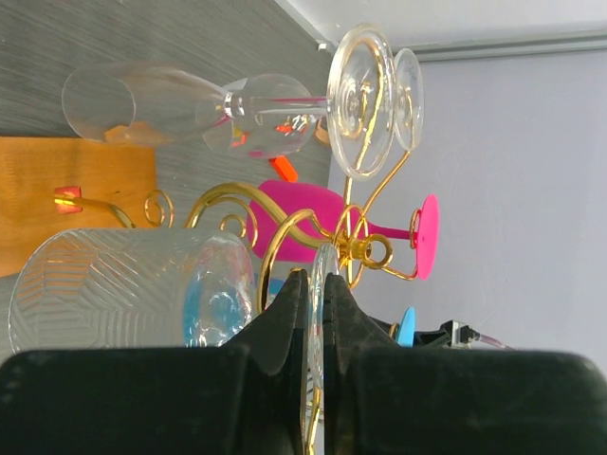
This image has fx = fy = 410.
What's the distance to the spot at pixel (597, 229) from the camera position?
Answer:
approximately 69.5 centimetres
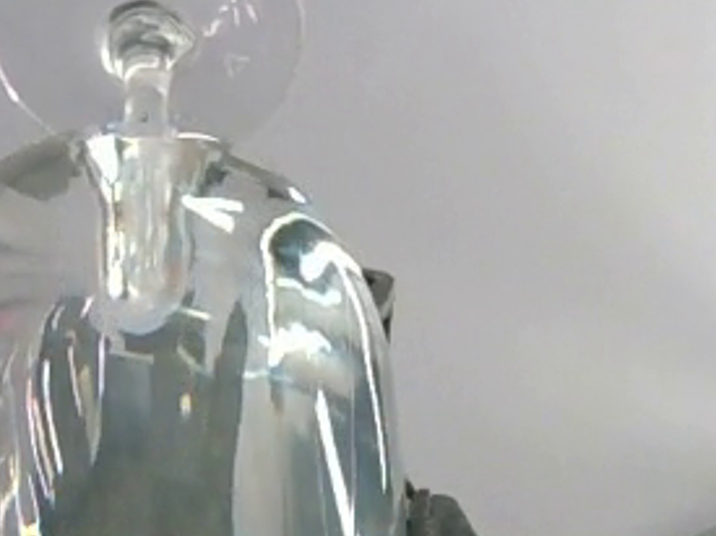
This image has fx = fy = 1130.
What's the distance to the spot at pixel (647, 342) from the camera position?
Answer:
approximately 87.5 centimetres
